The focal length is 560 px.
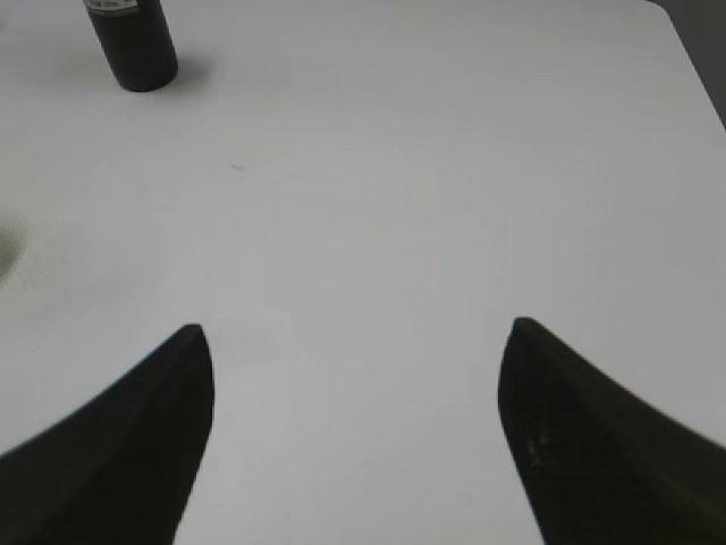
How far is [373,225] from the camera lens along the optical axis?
40.8 cm

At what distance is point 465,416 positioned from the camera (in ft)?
1.05

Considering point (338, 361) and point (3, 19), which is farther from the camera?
point (3, 19)

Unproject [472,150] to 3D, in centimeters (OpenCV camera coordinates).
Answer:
(8.8, -8.3, 45.7)

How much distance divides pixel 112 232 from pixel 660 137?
43.8 centimetres

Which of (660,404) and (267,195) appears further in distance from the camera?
(267,195)

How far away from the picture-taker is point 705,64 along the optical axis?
70.9 centimetres

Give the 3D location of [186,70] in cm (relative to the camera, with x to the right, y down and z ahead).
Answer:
(-16.8, -17.0, 52.6)

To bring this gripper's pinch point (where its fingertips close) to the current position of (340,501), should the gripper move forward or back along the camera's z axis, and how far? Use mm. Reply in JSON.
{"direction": "forward", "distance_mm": 173}

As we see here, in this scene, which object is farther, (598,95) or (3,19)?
(3,19)

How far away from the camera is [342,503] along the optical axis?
0.29 meters

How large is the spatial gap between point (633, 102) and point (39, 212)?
0.49 meters

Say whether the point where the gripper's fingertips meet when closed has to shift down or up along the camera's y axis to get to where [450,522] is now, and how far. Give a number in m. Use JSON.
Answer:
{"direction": "down", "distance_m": 0.113}

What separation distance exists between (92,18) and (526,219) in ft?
1.26

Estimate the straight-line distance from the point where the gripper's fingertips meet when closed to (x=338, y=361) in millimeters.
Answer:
225

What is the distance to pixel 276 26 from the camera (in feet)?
1.87

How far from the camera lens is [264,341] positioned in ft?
1.15

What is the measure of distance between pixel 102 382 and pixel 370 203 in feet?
0.71

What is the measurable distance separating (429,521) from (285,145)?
0.990ft

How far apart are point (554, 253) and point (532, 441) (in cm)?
30.4

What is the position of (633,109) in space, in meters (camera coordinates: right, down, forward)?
(0.232, -0.123, 0.486)

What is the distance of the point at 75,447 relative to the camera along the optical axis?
7.3 cm

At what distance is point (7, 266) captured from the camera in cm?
38.9

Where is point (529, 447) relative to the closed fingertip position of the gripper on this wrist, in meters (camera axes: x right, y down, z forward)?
(0.033, 0.012, -0.013)

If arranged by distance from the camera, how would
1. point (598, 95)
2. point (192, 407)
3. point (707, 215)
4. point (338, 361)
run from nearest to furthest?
1. point (192, 407)
2. point (338, 361)
3. point (707, 215)
4. point (598, 95)

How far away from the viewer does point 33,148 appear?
462 mm

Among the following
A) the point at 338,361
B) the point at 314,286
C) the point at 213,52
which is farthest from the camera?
the point at 213,52
